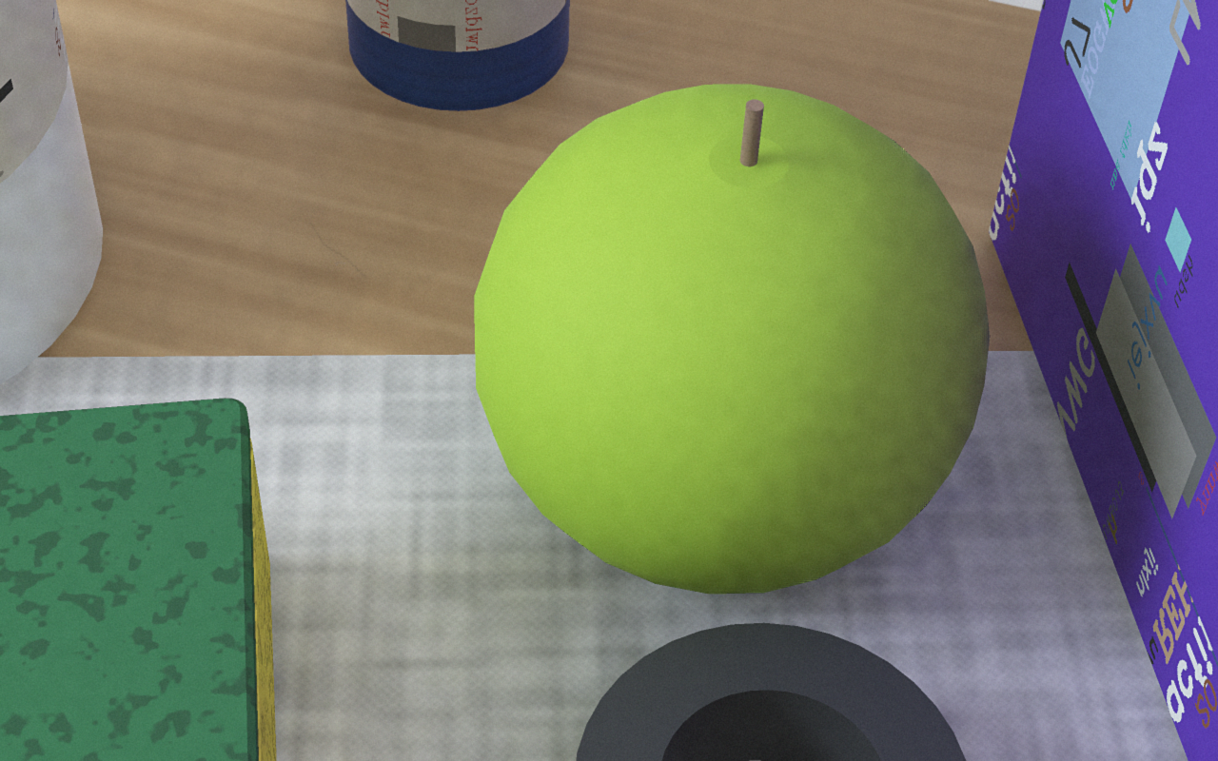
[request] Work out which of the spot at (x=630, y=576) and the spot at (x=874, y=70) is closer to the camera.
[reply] the spot at (x=630, y=576)
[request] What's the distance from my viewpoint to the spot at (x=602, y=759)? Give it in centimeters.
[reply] 28.2 centimetres
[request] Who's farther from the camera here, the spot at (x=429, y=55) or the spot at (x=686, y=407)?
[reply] the spot at (x=429, y=55)
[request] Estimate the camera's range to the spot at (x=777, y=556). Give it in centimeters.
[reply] 29.0 centimetres
